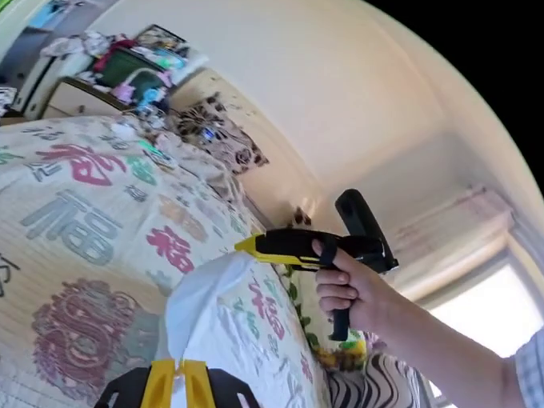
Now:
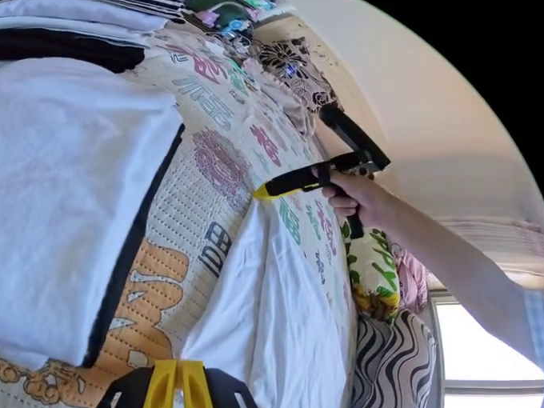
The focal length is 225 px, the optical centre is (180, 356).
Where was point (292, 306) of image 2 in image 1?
out of view
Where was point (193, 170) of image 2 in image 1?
[34, 383]
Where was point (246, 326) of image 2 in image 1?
out of view
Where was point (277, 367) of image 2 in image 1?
out of view
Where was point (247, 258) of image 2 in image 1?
out of view
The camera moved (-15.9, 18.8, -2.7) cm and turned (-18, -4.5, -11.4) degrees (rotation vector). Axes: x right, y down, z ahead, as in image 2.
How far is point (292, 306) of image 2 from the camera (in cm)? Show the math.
Same point in image 1: out of view, so can't triangulate
Estimated depth: about 40.4 cm
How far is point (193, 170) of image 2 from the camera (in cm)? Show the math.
Same point in image 1: (34, 383)
Lens distortion: too large to triangulate
Estimated depth: about 25.1 cm
